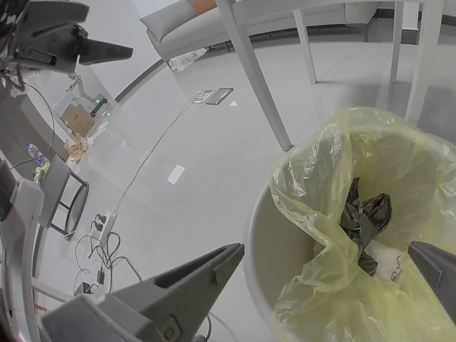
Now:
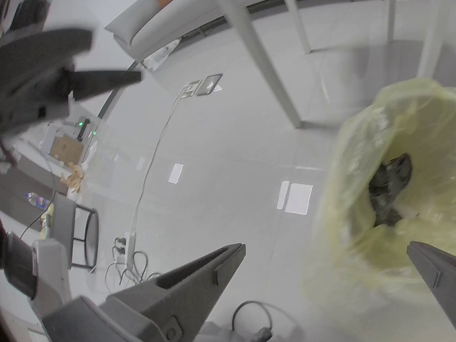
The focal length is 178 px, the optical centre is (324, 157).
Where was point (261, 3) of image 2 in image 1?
[283, 32]
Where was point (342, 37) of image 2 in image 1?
[349, 73]
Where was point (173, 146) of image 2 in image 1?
[173, 145]
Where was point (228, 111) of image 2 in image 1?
[229, 124]
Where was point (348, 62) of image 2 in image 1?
[348, 97]
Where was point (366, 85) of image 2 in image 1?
hidden
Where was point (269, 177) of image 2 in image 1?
[247, 192]
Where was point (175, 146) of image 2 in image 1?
[174, 146]
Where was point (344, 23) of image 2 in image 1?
[354, 60]
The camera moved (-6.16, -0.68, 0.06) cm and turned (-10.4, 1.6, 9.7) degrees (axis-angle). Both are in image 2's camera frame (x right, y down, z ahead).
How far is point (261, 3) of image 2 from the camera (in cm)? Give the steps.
In image 1: (283, 32)
Lens distortion: too large to triangulate
Depth ≈ 114.9 cm
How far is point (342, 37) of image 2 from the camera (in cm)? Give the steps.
In image 1: (349, 73)
Lens distortion: too large to triangulate
Depth ≈ 66.7 cm
